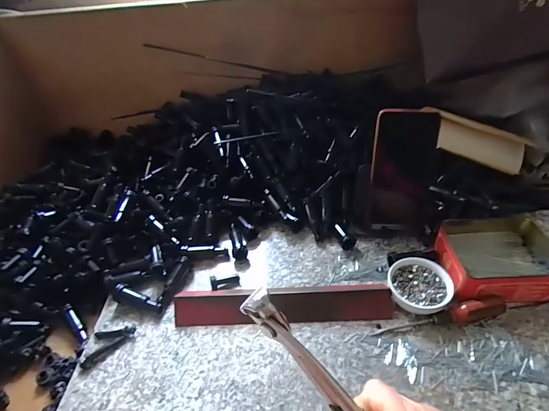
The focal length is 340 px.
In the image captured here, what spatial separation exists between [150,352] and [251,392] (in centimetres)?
13.1

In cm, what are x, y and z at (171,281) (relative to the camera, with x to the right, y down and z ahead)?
(-13.7, 10.1, 46.0)

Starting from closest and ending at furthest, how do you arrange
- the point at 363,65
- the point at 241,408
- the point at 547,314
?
the point at 241,408 < the point at 547,314 < the point at 363,65

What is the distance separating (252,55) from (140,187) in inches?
12.39

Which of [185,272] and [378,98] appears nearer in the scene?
[185,272]

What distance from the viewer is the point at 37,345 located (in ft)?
1.440

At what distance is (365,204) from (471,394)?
0.851 feet

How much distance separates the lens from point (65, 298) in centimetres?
46.9

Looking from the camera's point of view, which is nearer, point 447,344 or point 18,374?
point 447,344

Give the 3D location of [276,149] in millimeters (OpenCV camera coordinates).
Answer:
(3, -91, 565)

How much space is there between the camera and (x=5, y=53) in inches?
25.16

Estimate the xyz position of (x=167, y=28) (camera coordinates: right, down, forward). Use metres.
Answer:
(-0.191, -0.316, 0.618)

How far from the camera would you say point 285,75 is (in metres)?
0.640

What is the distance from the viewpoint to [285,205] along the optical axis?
1.743ft

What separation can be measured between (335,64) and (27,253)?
59.2cm

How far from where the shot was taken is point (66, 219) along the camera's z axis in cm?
52.5

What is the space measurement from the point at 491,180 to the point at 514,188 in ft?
0.135

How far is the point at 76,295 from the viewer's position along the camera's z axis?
18.45 inches

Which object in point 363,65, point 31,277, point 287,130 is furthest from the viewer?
point 363,65

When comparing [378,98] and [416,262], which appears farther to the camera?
[378,98]

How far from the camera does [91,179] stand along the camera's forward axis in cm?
57.8

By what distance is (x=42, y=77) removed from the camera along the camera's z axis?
67.5 centimetres

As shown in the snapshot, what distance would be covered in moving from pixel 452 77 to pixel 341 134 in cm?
19.0
